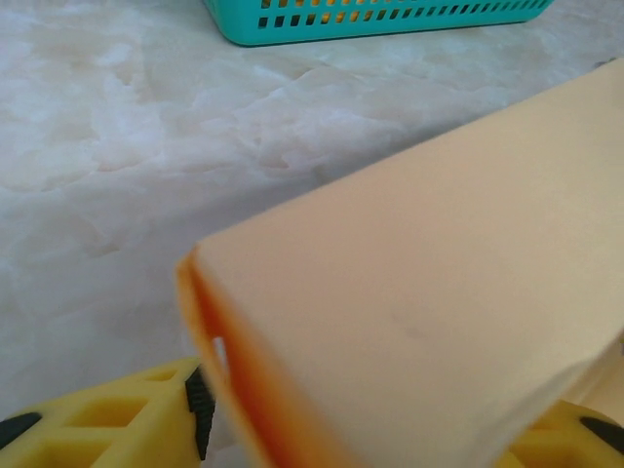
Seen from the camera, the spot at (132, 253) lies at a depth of 15cm.
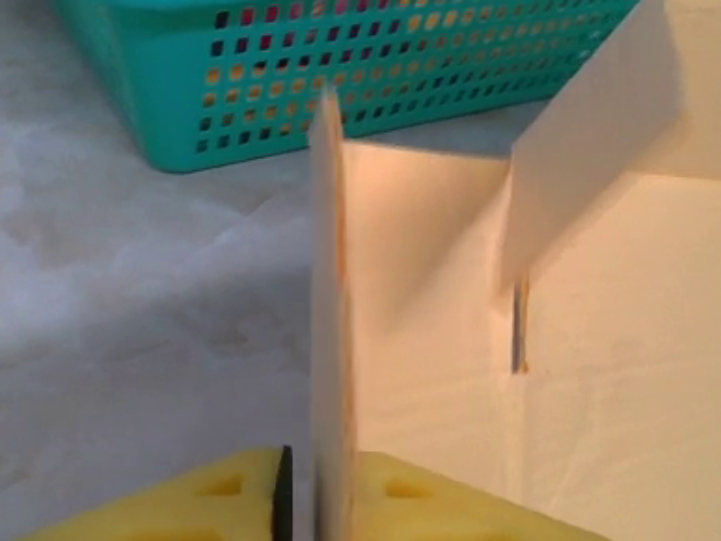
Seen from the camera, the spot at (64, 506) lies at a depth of 21cm.
